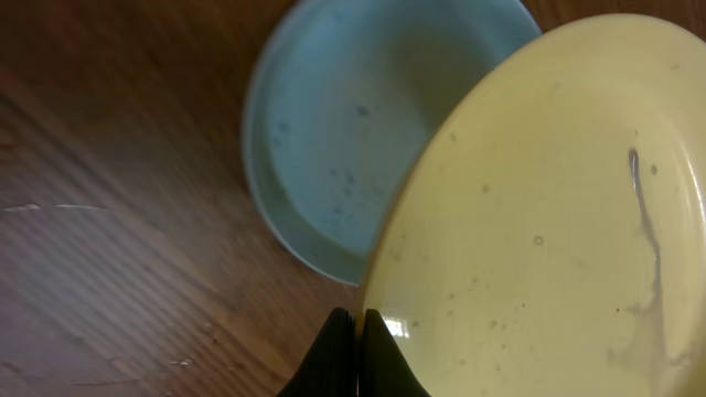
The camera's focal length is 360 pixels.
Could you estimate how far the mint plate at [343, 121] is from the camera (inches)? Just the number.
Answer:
8.0
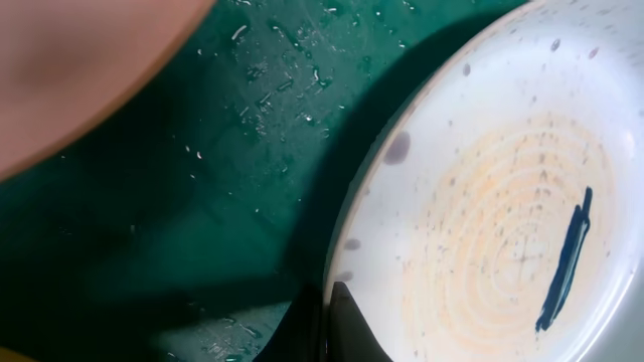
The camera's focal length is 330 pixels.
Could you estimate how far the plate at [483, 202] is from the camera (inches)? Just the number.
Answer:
4.7
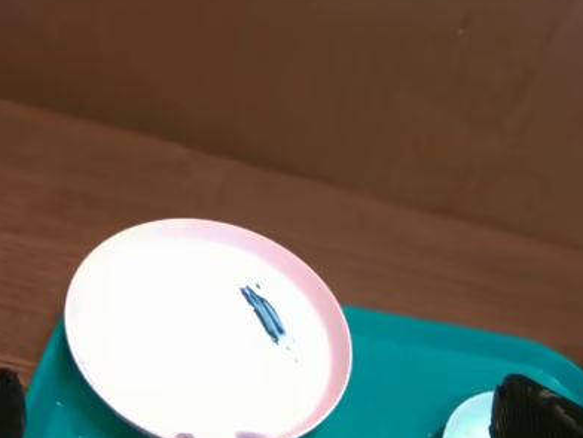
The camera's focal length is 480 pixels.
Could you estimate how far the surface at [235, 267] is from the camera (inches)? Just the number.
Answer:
14.5
